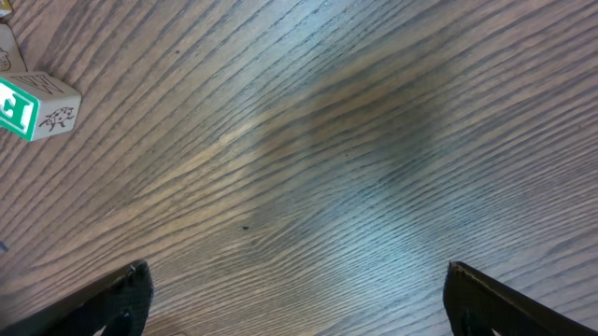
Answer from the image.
The point at (462, 314) appears at a camera distance of 8.5 cm.
The camera sees the point at (77, 270) at a depth of 25.7 cm.
In camera coordinates, the point at (52, 27) has a depth of 18.6 cm.
Measured from the camera, the point at (102, 121) is 20.4 cm away.
Measured point to point, the point at (77, 270) and the point at (102, 121) are 14.2 cm apart.
The direct distance between the point at (499, 158) and the point at (539, 214) works out to 4.6 cm.
The 3D distance between the point at (462, 314) and the point at (52, 27) comes to 25.6 cm.
